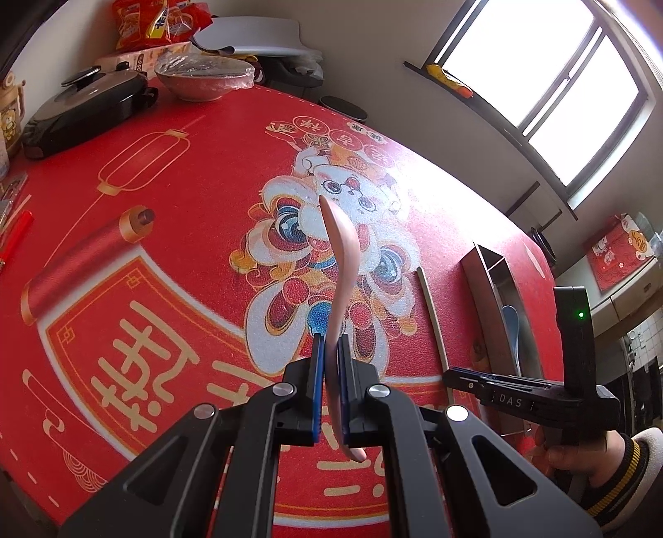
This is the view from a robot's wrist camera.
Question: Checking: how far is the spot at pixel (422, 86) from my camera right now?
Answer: Close to 91.0 centimeters.

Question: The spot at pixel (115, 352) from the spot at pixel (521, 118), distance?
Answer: My estimate is 179.1 centimeters.

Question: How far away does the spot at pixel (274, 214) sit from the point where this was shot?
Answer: Around 26.3 centimeters.

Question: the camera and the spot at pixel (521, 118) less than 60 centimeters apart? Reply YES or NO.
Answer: NO.

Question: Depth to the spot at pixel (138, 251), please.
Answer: Estimated at 17.9 centimeters.

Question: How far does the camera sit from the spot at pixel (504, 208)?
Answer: Approximately 130.6 centimeters.

